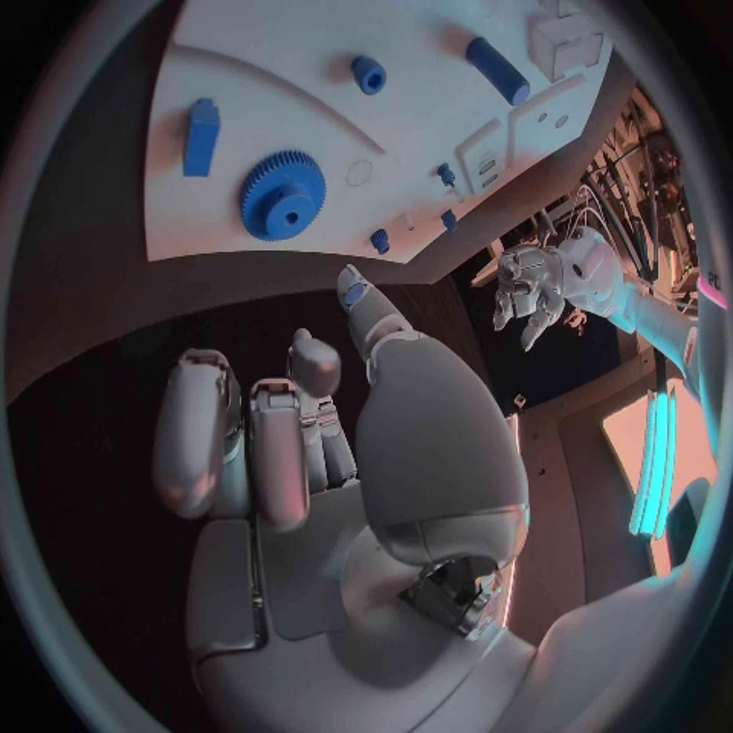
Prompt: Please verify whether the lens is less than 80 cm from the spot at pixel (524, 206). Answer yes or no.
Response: yes

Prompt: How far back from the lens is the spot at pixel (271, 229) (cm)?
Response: 11.3 cm

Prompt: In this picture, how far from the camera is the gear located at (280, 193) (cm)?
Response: 10.0 cm

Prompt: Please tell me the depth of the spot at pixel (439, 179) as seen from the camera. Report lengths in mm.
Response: 179 mm

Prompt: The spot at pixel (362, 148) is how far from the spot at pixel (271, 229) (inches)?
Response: 3.1 in

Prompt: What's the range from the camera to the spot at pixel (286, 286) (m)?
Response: 0.246 m

